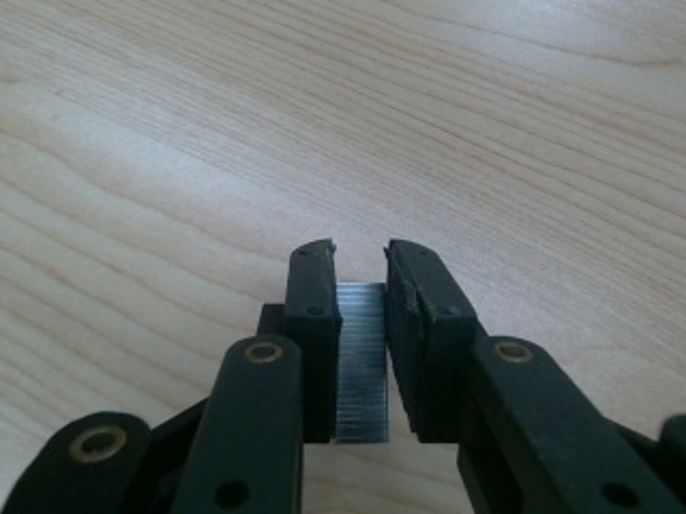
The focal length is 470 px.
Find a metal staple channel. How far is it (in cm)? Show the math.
Pixel: (359, 296)
Edge pixels: (361, 283), (361, 442)
Apparent size = 442 - 283 = 159 px
Actual size ≈ 3.2 cm
Depth = focal length · actual size / apparent size = 470 · 3.2 / 159 = 9.5 cm
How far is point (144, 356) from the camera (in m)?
0.125
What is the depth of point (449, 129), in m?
0.140
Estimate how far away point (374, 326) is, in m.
0.097
